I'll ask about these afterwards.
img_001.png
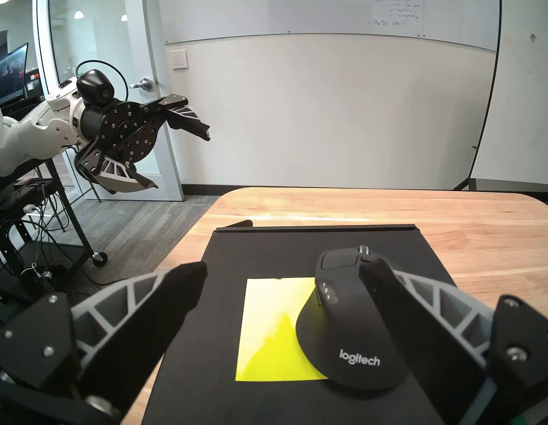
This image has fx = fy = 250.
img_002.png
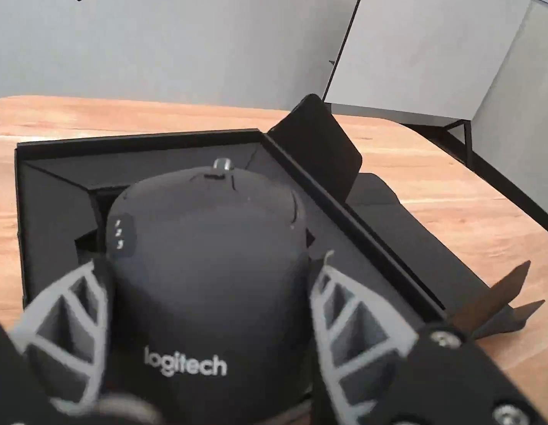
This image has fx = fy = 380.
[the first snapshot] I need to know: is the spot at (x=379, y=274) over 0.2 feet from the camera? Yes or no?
yes
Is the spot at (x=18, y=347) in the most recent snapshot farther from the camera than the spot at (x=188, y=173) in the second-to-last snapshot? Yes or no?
no
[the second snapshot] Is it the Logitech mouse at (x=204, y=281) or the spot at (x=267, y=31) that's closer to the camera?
the Logitech mouse at (x=204, y=281)
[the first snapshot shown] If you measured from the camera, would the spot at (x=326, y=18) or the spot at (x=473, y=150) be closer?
the spot at (x=326, y=18)
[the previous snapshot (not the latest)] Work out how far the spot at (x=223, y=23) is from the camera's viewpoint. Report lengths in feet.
~4.8 feet
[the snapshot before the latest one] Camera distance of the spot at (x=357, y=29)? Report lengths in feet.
~4.5 feet
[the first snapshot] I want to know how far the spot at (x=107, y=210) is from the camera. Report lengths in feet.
~6.7 feet
